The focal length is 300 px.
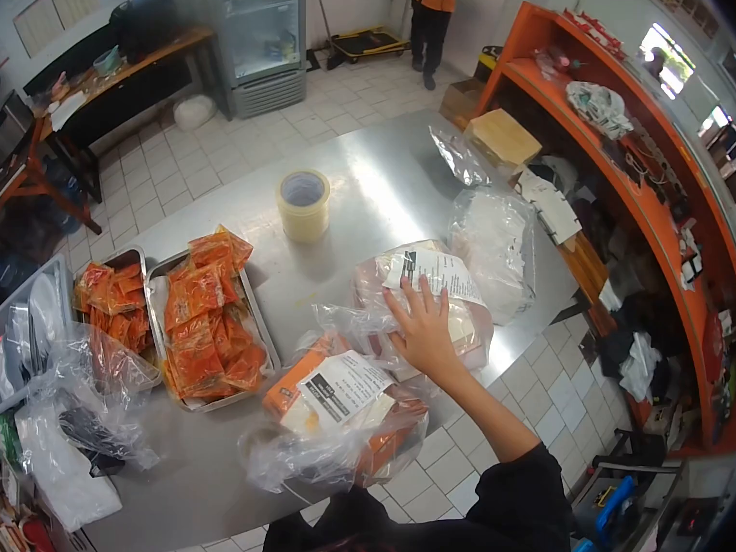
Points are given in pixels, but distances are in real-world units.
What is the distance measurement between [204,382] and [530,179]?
1.561m

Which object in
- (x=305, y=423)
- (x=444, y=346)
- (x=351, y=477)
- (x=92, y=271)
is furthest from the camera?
(x=92, y=271)

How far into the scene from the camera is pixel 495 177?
766 mm

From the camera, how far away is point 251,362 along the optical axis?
467mm

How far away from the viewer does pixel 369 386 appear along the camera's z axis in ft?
1.196

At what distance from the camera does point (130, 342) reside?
1.400 feet

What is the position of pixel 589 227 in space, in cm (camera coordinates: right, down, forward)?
(144.6, -30.1, 151.3)

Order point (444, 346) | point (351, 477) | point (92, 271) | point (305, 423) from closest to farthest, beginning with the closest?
1. point (351, 477)
2. point (305, 423)
3. point (444, 346)
4. point (92, 271)

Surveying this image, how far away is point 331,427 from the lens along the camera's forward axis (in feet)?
1.089

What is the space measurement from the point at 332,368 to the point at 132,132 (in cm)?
244.4

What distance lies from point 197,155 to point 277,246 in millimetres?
1578

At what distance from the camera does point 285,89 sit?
5.479ft

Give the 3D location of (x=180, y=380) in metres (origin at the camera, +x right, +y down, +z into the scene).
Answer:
(-0.320, 0.185, 0.418)

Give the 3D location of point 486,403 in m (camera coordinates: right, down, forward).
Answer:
(0.165, 0.172, 0.356)

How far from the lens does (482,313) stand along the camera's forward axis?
0.505 m

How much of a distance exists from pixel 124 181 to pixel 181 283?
178.1cm

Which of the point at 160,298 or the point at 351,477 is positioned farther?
the point at 160,298

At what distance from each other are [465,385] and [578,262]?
1263mm

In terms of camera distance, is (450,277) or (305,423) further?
(450,277)

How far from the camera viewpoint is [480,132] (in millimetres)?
1096

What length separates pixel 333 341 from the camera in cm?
44.4

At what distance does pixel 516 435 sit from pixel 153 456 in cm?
63.4
